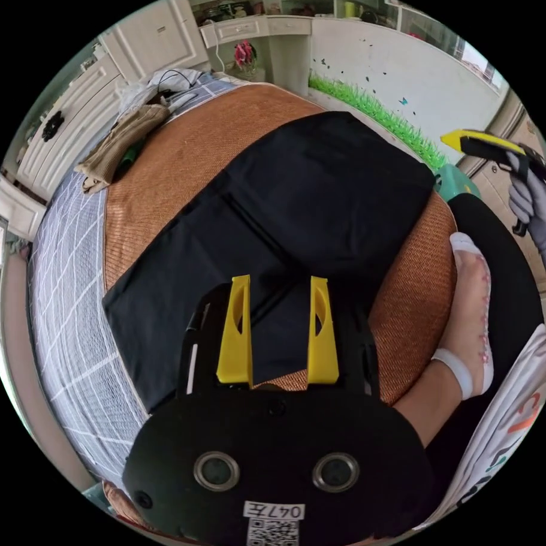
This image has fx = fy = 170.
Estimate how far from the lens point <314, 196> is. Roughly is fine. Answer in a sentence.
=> Point <314, 196> sits 45 cm from the camera.
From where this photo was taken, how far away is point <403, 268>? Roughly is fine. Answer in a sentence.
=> From where the picture was taken, point <403, 268> is about 35 cm away.
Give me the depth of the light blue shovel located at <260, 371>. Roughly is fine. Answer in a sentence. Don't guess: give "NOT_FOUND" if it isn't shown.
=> NOT_FOUND
